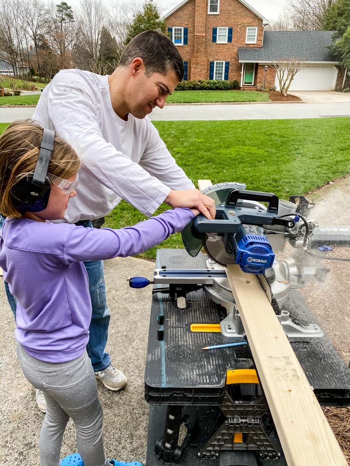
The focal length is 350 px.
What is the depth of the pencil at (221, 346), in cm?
148.3
